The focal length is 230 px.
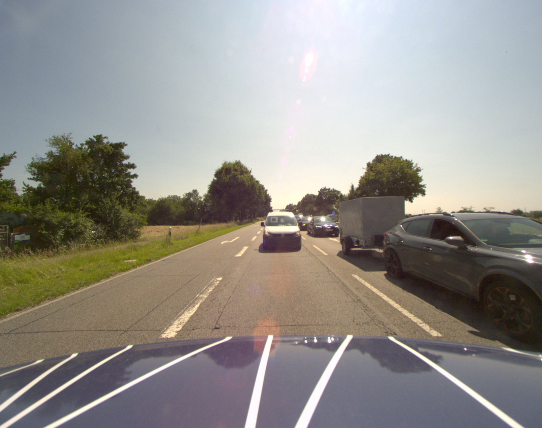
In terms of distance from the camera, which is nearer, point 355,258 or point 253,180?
point 355,258

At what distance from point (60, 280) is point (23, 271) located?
47.3 inches

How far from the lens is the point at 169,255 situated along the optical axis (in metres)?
10.1

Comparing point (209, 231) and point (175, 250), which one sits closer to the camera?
point (175, 250)

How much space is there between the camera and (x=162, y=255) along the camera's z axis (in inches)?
402

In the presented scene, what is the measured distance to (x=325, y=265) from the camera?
7.61m

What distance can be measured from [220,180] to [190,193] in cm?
2786

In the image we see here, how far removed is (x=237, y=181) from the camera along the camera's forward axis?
4657 cm

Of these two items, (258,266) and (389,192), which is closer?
(258,266)

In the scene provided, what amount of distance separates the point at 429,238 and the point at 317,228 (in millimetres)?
11923

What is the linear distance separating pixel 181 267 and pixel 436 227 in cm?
724

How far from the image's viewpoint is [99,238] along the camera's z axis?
18.8 metres

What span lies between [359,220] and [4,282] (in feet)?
33.3

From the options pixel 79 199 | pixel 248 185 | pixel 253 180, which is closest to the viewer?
pixel 79 199

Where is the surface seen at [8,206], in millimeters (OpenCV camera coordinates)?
(-27369, -768, 24417)

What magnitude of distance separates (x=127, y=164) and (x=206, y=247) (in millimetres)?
18196

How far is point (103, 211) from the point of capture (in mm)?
22674

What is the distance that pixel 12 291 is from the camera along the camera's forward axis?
597 centimetres

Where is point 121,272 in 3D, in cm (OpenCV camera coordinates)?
(-458, 178, 714)

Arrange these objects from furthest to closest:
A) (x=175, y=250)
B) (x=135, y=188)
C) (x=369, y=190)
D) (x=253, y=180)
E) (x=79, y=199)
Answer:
1. (x=253, y=180)
2. (x=369, y=190)
3. (x=135, y=188)
4. (x=79, y=199)
5. (x=175, y=250)

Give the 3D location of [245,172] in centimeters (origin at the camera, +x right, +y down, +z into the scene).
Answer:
(-525, -869, 4929)

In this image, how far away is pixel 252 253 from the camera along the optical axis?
10.4 metres

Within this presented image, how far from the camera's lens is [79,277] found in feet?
22.7
